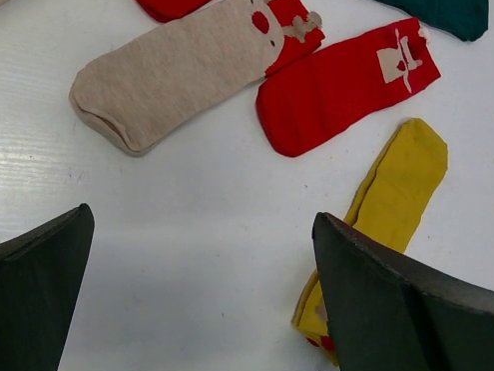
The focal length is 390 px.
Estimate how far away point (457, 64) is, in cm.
49.0
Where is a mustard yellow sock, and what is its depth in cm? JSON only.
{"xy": [397, 187], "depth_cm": 41.4}
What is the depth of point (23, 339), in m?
0.098
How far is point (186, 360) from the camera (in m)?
0.316
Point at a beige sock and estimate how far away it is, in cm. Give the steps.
Location: (143, 89)
Opposite edges: (172, 22), (220, 101)
Size in the image = sqrt((220 - 172)^2 + (101 - 22)^2) = 92 px
Physical size ≈ 7.7 cm
Depth = focal length * physical size / size in the image = 390 * 7.7 / 92 = 32.6 cm
